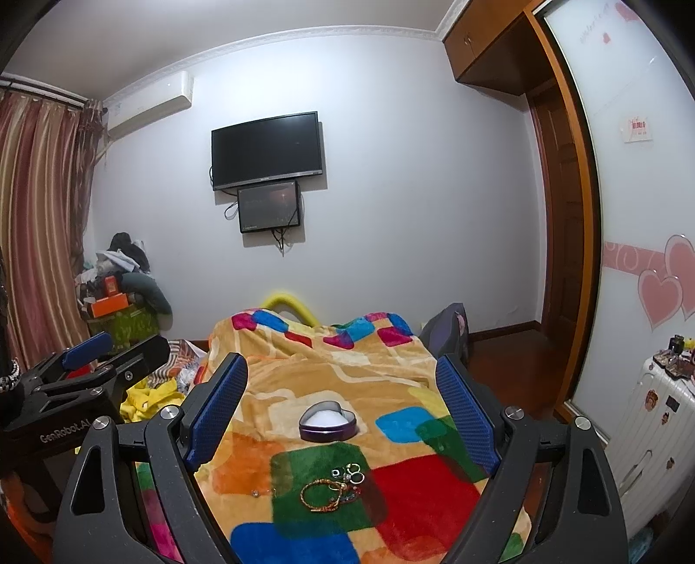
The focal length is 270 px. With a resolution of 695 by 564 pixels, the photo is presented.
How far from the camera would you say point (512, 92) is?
1.40 metres

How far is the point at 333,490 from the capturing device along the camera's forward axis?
0.29m

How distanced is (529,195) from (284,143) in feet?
6.13

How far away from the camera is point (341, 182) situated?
1.62m

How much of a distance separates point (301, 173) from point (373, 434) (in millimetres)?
1497

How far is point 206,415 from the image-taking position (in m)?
0.08

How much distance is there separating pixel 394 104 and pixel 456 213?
876 millimetres

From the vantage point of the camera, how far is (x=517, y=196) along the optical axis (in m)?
1.64

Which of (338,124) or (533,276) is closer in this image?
(338,124)

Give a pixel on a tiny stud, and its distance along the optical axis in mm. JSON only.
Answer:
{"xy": [255, 493], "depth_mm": 276}

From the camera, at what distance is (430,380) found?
703mm

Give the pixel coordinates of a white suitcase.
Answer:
(652, 417)

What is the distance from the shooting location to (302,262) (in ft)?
5.64

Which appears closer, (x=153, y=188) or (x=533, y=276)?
(x=153, y=188)

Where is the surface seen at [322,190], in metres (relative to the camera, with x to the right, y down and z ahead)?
(-0.102, -0.611, 1.624)

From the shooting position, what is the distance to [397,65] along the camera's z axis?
1.42 metres

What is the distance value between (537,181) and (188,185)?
2.66 m

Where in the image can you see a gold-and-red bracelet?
(322, 495)

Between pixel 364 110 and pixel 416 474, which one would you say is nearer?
pixel 416 474

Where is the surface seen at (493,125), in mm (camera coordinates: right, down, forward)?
(1181, -1239, 1521)
